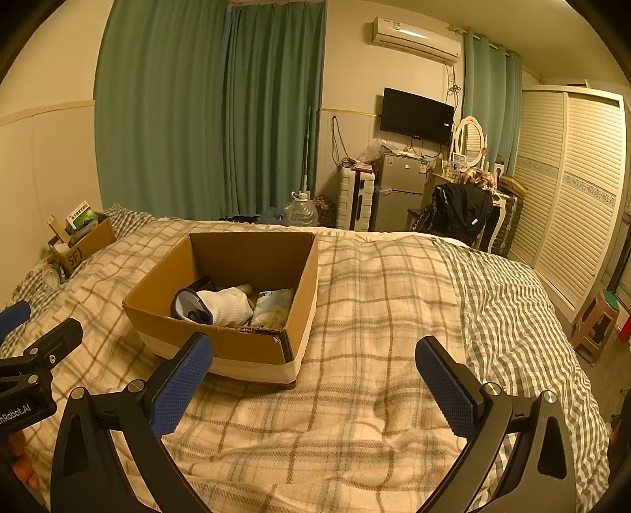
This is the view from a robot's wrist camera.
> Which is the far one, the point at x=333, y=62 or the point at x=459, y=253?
point at x=333, y=62
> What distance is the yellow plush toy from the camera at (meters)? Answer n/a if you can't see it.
n/a
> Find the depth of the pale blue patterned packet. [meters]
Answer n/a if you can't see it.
0.31
